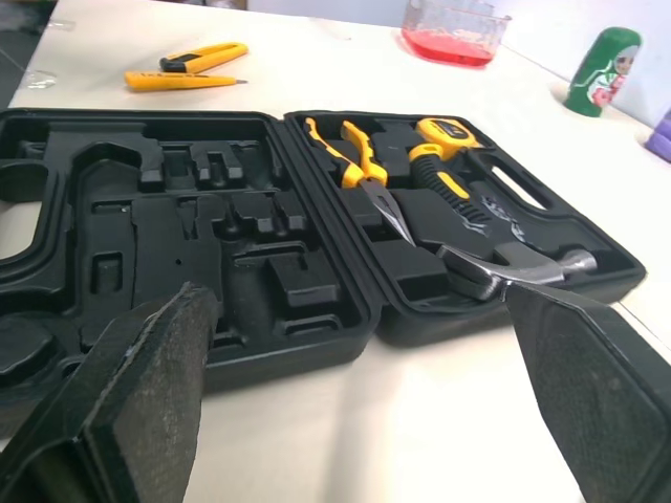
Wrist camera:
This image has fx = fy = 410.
<question>Could you tell me how far apart the surface at (x=606, y=431) and the surface at (x=646, y=143) really are? Roughly is fine. Spell it out.</question>
<answer>Sixty-two centimetres</answer>
<question>Could you tell me how far apart the surface at (x=608, y=110) and the surface at (x=169, y=51) really are? Roughly is fine. Spell it out.</question>
<answer>Sixty-five centimetres</answer>
<question>Could you tell me how far apart the surface at (x=47, y=165) and the surface at (x=377, y=156) really are? Roughly is fine. Spell it out.</question>
<answer>Twenty-two centimetres</answer>
<question>How much distance separates the camera from the surface at (x=608, y=110)? Roughly is fine. Spell it out.</question>
<answer>Sixty-four centimetres</answer>
<question>Let me know how far beyond the surface at (x=47, y=165) the surface at (x=646, y=143) sits along the viewing direction. Roughly is fine. Spell it out.</question>
<answer>Thirty centimetres</answer>
<question>What is the depth value of the surface at (x=606, y=431)? Roughly is fine. Spell it out.</question>
<answer>Six centimetres</answer>
<question>I want to know how far the surface at (x=377, y=156) is from the camera. Roughly is fine. Spell it out.</question>
<answer>Thirty-two centimetres</answer>
